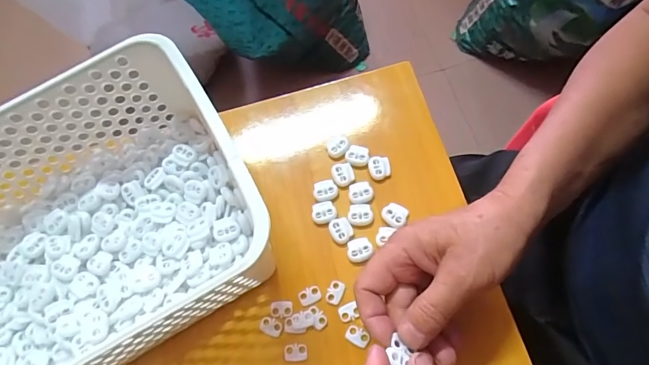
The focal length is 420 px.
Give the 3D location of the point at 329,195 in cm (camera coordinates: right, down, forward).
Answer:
(0.5, 1.1, 37.7)

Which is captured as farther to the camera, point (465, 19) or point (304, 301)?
point (465, 19)

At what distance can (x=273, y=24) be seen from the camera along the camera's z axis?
797mm

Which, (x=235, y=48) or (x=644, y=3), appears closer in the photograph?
(x=644, y=3)

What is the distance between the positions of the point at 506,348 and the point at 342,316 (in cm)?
12.7

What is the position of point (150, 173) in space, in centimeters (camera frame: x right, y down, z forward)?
(-15.6, -0.9, 37.9)

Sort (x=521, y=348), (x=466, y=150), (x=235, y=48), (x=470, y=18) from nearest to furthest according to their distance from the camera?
(x=521, y=348) < (x=235, y=48) < (x=470, y=18) < (x=466, y=150)

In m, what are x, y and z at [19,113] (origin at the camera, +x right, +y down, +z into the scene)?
(-0.231, -0.052, 0.320)

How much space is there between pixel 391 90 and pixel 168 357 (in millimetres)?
306

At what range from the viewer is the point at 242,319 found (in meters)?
0.35

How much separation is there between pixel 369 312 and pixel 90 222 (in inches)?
9.74

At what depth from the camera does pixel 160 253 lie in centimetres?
34.2

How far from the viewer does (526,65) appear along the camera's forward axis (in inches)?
37.01

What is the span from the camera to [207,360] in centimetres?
34.3

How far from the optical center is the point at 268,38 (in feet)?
2.67

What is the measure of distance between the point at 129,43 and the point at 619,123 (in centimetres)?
37.7

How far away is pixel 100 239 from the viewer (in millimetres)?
355

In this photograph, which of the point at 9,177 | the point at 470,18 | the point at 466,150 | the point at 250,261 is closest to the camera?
the point at 250,261

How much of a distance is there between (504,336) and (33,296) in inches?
14.64

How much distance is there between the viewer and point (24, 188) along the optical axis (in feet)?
1.23

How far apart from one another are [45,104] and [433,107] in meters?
0.91

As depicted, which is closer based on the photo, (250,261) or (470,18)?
(250,261)

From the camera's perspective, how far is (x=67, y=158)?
1.226 feet
